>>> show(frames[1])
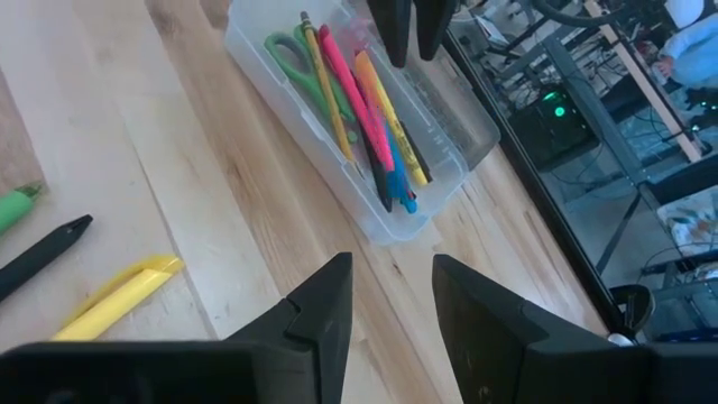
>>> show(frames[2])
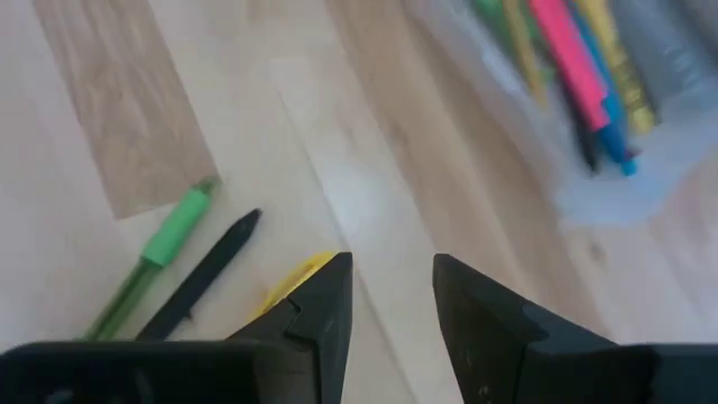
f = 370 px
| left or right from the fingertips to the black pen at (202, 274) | Left |
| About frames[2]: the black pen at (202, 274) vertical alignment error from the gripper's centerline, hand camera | 25 mm down |
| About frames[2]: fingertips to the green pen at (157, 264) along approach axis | 34 mm |
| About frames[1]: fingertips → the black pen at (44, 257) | 156 mm |
